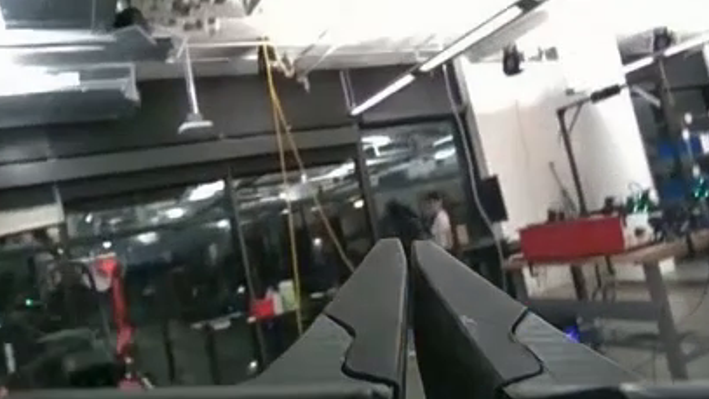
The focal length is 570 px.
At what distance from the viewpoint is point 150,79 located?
15.916 feet

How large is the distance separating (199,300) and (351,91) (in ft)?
7.354

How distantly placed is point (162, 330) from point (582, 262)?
10.353 feet

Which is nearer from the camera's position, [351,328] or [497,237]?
[351,328]

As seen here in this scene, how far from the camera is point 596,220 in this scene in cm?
347.1

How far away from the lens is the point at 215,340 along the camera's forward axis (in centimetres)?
461.3

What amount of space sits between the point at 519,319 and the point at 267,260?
4811 mm

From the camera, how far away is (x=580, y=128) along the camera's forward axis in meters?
4.572

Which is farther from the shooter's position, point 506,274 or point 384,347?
point 506,274

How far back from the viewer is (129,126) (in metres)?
4.714

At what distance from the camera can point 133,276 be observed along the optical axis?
15.005 feet

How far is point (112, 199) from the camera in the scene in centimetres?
461.6

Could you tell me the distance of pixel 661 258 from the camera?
10.629 ft

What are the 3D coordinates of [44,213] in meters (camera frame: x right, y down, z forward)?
(-2.405, 0.103, 4.445)

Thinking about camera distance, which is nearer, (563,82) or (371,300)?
(371,300)

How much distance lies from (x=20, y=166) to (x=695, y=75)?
575.0 centimetres

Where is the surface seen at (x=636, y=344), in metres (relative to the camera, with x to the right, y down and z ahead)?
(1.754, 0.894, 3.542)

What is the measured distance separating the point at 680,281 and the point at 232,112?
3.670 metres

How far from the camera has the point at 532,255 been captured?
3.725m

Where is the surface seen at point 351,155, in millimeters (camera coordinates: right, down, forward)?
(-30, -396, 5088)

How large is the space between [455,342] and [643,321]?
3.742 m
